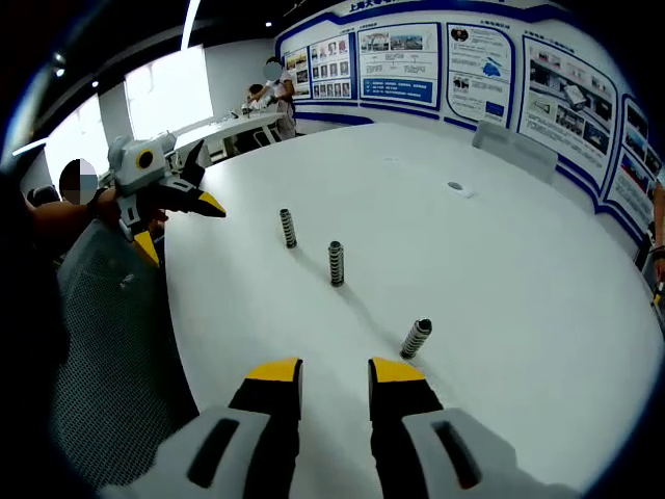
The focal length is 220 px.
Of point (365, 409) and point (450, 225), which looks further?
point (450, 225)

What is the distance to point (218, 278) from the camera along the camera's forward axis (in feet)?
0.89

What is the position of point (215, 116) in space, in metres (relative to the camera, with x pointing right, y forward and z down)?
(-2.405, 3.229, -2.781)

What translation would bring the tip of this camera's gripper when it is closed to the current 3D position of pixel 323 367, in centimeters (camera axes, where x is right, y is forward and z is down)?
(-1.6, 5.9, 4.1)

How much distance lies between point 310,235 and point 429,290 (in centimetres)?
18.6

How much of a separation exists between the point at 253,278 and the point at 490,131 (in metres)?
1.08

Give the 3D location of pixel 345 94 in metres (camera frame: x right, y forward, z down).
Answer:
(0.131, 2.520, -2.329)

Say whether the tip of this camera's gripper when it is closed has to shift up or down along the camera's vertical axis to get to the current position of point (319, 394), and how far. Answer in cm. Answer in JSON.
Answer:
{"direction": "down", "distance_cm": 5.9}

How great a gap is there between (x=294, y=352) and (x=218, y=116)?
4803 millimetres

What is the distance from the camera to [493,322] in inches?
7.82

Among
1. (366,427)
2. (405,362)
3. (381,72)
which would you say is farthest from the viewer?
(381,72)

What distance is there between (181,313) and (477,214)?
20.35 inches

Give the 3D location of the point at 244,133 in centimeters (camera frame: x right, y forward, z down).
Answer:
(-106.3, 209.9, -142.6)

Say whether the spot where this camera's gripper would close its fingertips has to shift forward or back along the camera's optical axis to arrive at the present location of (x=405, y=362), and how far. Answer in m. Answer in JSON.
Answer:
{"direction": "forward", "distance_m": 0.057}

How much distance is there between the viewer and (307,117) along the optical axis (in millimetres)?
3485

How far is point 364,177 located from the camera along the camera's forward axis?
1.550ft

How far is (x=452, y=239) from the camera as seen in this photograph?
1.003 ft

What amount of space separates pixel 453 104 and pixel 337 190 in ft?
6.84

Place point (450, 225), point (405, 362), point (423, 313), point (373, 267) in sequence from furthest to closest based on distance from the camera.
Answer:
point (450, 225)
point (373, 267)
point (423, 313)
point (405, 362)

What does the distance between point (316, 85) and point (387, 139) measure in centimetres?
324.2

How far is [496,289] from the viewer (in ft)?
0.76

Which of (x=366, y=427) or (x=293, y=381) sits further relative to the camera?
(x=366, y=427)

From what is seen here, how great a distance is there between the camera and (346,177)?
0.47 meters

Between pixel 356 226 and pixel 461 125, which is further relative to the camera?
pixel 461 125

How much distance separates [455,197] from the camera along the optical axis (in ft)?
1.33

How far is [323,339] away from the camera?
0.674ft

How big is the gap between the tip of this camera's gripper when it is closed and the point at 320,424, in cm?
8.3
